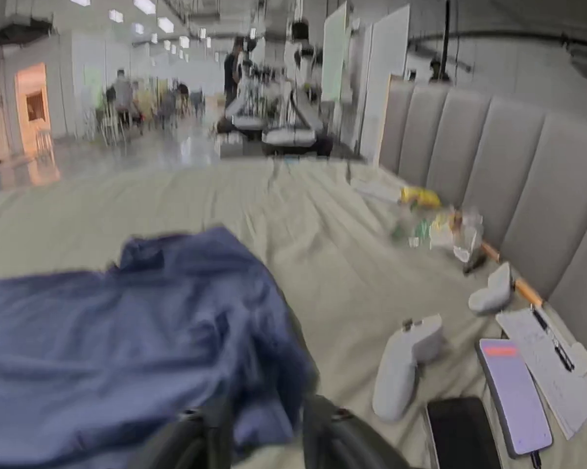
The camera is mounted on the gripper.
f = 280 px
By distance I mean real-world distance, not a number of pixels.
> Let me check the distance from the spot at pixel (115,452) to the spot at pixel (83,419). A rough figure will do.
They're about 4 cm apart.
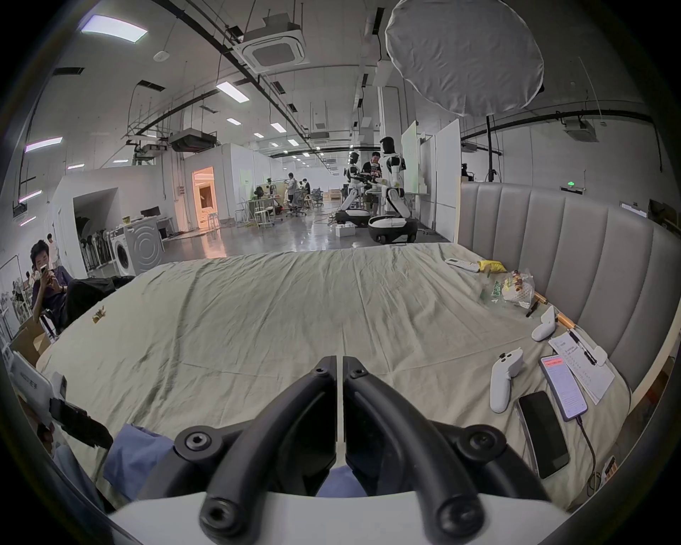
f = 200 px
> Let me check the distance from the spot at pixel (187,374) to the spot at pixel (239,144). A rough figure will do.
They're about 828 cm apart.
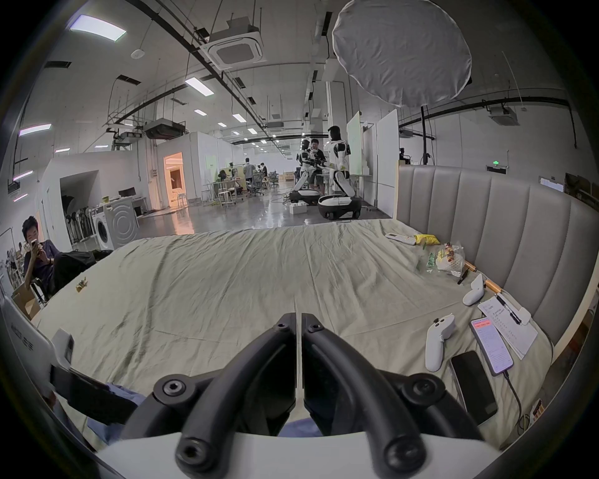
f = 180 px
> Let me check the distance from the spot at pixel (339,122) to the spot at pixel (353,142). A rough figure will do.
They're about 210 cm apart.
